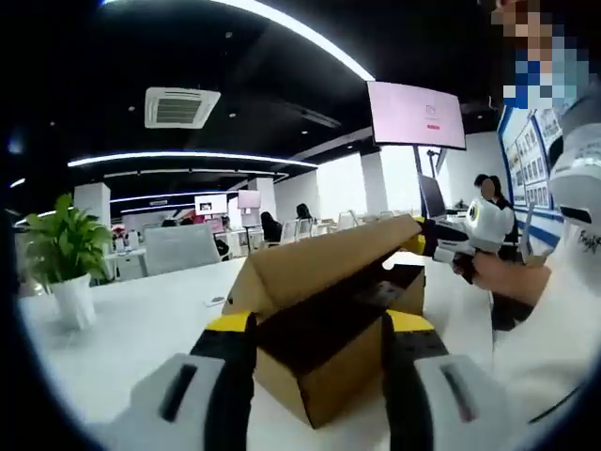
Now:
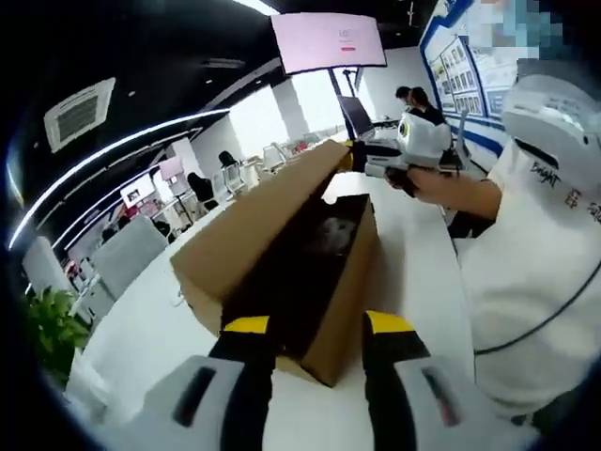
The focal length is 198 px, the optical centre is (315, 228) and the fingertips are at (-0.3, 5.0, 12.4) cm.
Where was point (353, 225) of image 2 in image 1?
[401, 290]
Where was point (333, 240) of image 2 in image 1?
[380, 298]
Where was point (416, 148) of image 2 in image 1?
[482, 232]
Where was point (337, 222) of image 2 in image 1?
[388, 285]
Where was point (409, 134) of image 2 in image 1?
[478, 218]
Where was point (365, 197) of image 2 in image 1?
[420, 269]
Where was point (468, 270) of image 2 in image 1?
[501, 352]
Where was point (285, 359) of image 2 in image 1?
[286, 373]
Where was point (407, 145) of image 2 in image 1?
[474, 228]
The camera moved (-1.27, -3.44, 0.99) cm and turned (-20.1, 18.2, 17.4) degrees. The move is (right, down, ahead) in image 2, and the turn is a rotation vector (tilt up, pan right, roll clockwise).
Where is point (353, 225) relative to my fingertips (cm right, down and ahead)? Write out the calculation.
Same point in image 1: (401, 290)
Lens distortion: too large to triangulate
Depth by eye ≈ 32.0 cm
Right of the camera = (x - centre x) · depth / focal length = (353 - 315) · 32.0 / 198 = 6.1 cm
Down from the camera = (y - centre y) · depth / focal length = (225 - 228) · 32.0 / 198 = -0.5 cm
From the fingertips = (right, down, depth) - fingertips = (6.1, -0.5, 32.0) - (-0.3, 5.0, 12.4) = (6.4, -5.5, 19.6) cm
Between the fingers? no
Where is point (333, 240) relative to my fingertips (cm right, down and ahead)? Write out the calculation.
Same point in image 1: (380, 298)
Lens distortion: too large to triangulate
Depth by eye ≈ 30.4 cm
Right of the camera = (x - centre x) · depth / focal length = (333 - 315) · 30.4 / 198 = 2.8 cm
Down from the camera = (y - centre y) · depth / focal length = (240 - 228) · 30.4 / 198 = 1.8 cm
From the fingertips = (right, down, depth) - fingertips = (2.8, 1.8, 30.4) - (-0.3, 5.0, 12.4) = (3.1, -3.2, 18.0) cm
Between the fingers? no
